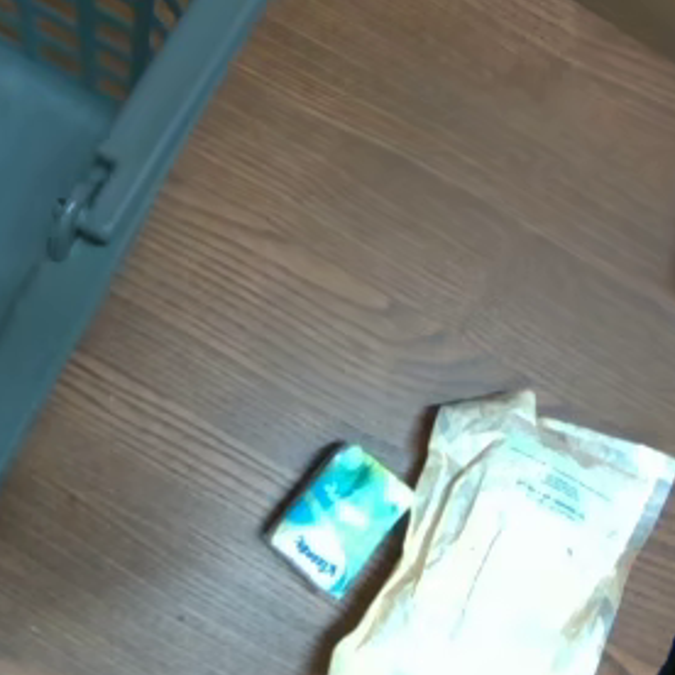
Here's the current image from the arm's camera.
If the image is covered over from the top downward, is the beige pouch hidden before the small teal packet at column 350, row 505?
No.
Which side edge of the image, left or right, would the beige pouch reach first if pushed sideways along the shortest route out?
Right.
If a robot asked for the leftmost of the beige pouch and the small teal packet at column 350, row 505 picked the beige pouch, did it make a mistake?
Yes.
